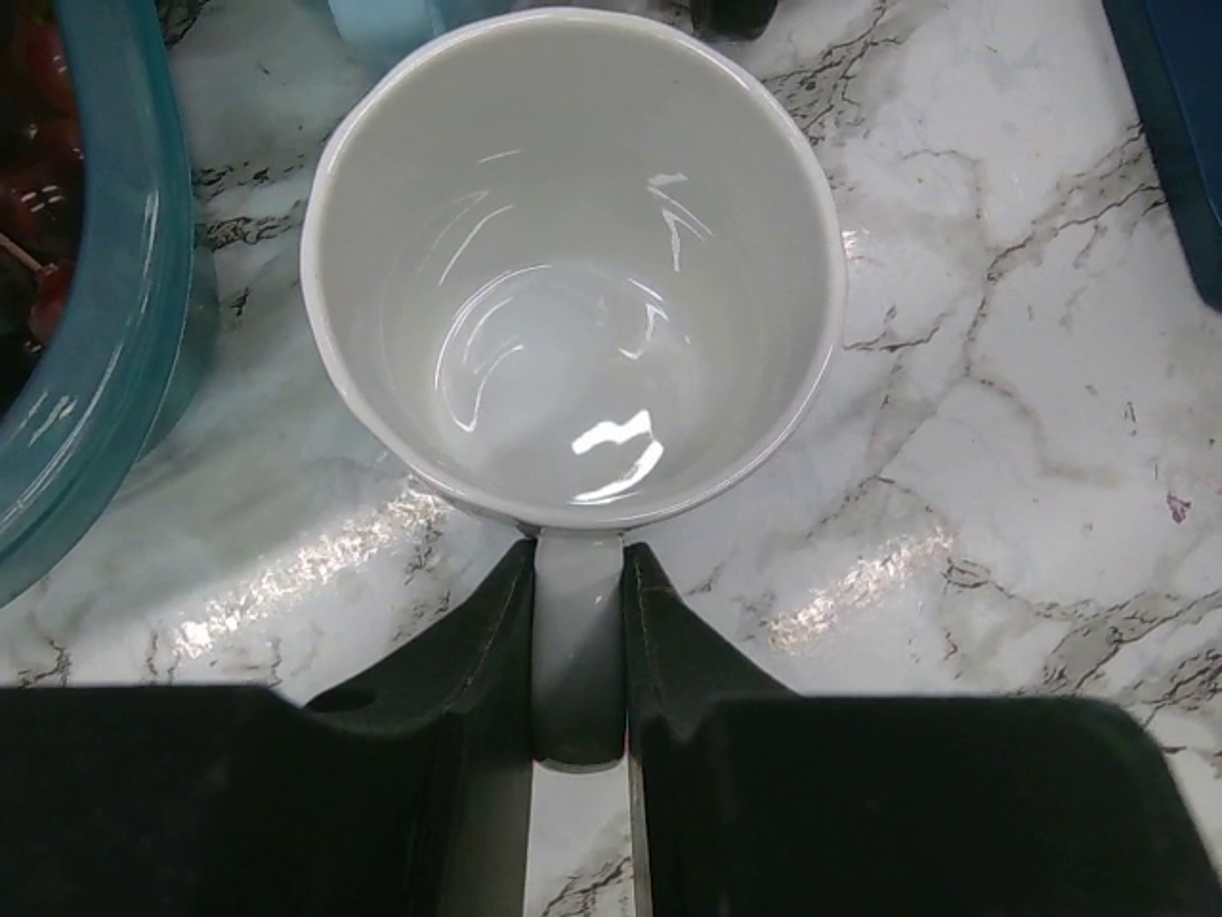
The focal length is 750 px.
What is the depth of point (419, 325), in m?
0.148
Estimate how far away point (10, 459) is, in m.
0.119
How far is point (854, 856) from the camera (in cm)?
3.0
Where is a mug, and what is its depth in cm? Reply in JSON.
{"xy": [575, 253], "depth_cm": 15.9}
